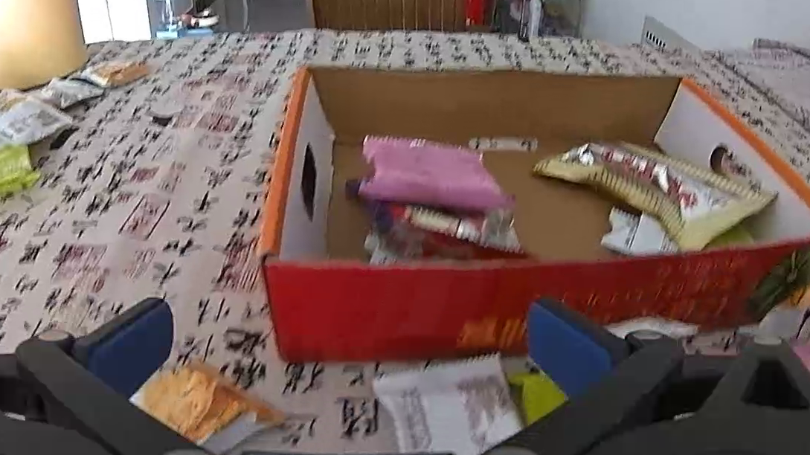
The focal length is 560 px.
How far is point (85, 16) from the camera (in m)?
2.66
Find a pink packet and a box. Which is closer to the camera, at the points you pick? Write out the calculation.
Pink packet: at (413, 169), depth ≈ 28.3 cm
Box: at (334, 307), depth ≈ 23.7 cm
Compare the depths: 23.7 < 28.3
Closer: box
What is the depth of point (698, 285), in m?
0.23
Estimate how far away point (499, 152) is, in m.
0.44
